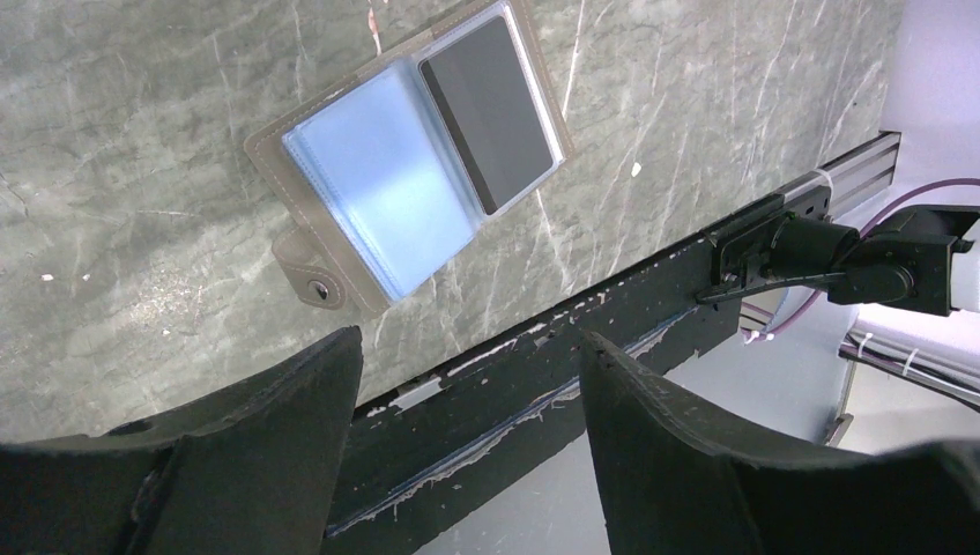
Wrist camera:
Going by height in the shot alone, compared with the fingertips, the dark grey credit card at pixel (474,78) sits higher.
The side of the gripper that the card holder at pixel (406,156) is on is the left.
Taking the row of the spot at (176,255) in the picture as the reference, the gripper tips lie below it.
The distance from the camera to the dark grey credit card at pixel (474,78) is 9.6 inches.
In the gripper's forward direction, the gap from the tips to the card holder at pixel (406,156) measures 4.4 inches.
